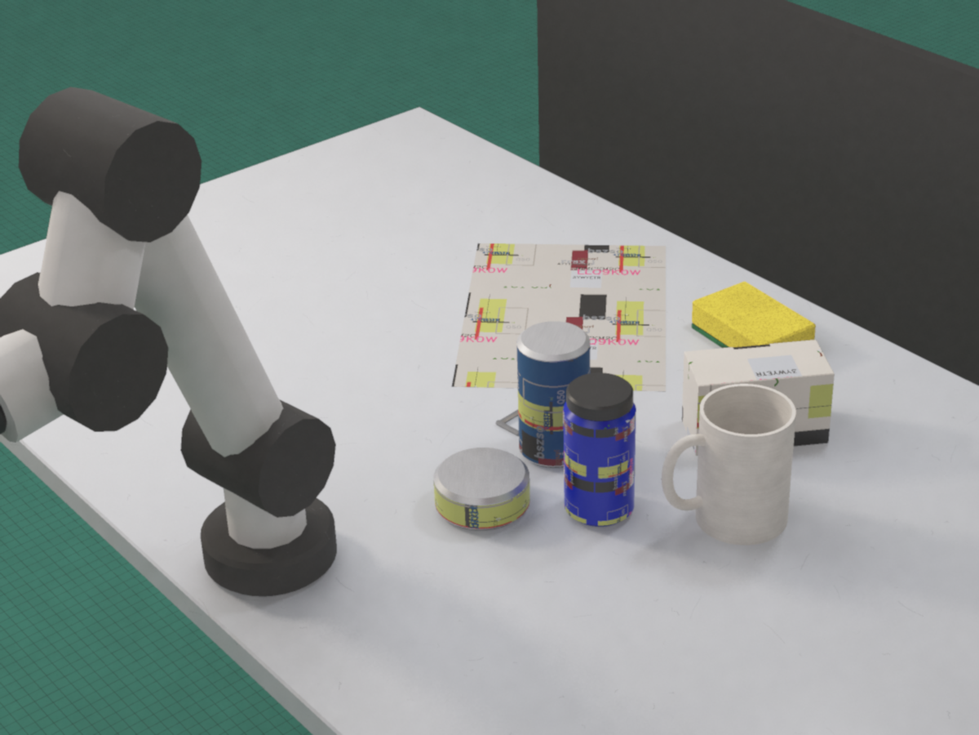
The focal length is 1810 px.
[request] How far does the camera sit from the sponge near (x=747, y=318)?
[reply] 1.81 m.
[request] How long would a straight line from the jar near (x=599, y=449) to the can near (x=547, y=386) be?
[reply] 0.10 m.
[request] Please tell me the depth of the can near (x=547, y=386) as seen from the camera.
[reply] 1.61 m.
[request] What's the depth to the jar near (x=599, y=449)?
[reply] 1.53 m.
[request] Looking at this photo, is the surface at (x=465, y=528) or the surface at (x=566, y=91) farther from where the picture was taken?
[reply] The surface at (x=566, y=91).
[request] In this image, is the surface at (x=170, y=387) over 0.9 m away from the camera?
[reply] Yes.
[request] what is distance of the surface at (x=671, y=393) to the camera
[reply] 1.76 m.
